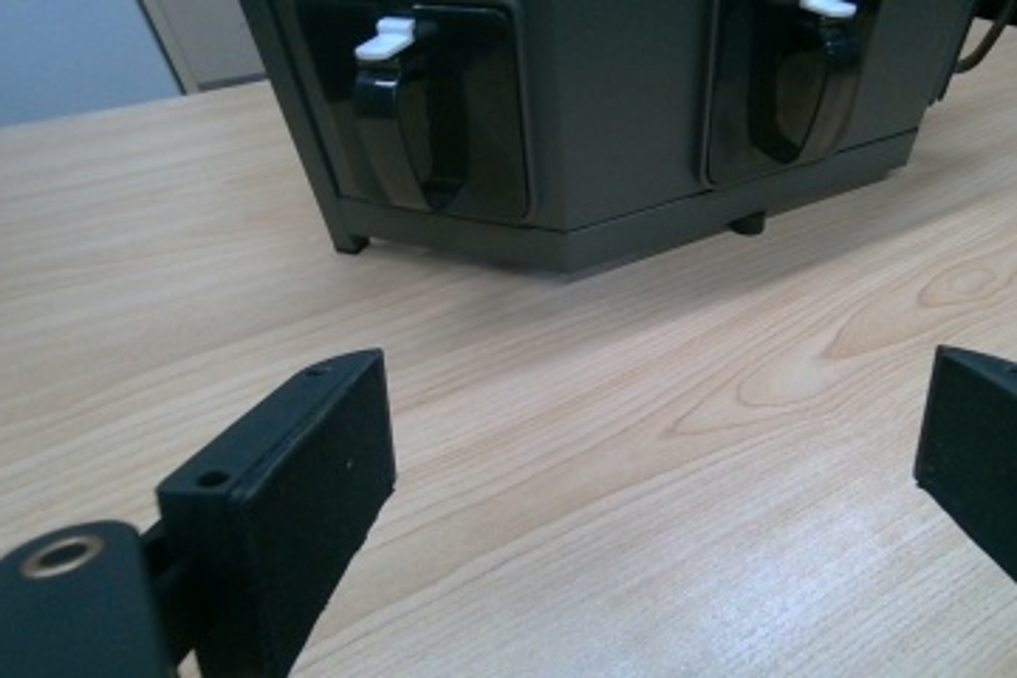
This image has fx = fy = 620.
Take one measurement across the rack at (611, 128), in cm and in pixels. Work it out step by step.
Actual size ≈ 26.2 cm
Opposite edges: (292, 135), (916, 135)
Size in pixels = 916 - 292 = 624 px
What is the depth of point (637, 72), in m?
0.190
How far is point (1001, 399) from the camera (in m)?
0.079
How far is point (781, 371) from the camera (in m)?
0.194
